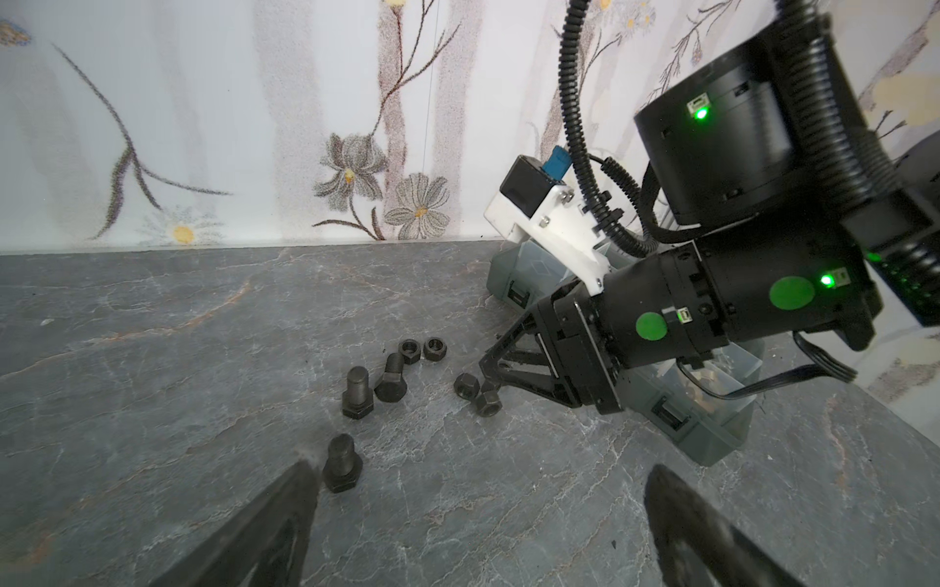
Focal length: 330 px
The side of the gripper that the black hex nut at pixel (465,384) is on is the left.
The remaining forward travel before the fingers are even with the black hex-head bolt at pixel (393,388) is 15.1 cm.
The left-right offset of the black hex-head bolt at pixel (393,388) with respect to the end effector is 7.1 cm left.
